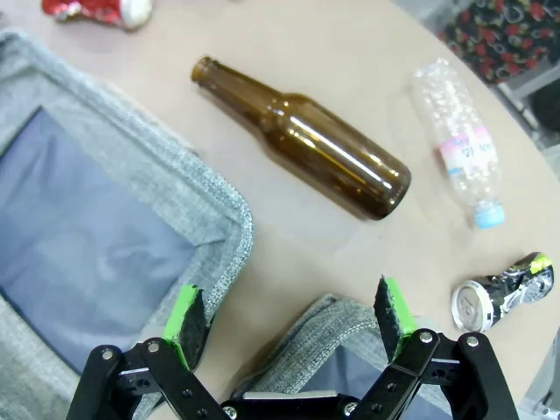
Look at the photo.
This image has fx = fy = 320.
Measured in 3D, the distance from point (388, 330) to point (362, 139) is 16.0 centimeters.
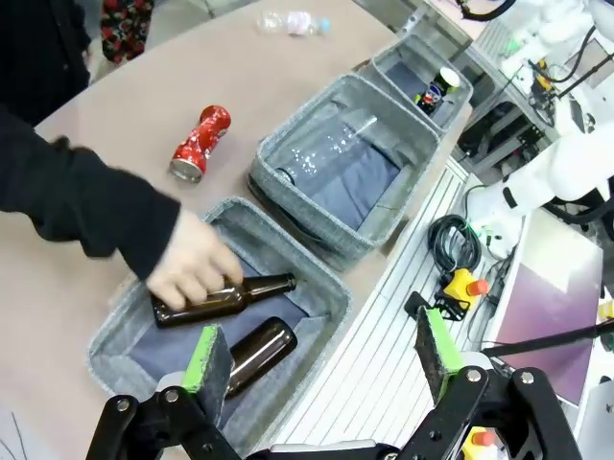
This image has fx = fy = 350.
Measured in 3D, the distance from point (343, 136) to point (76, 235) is 41.1 centimeters.
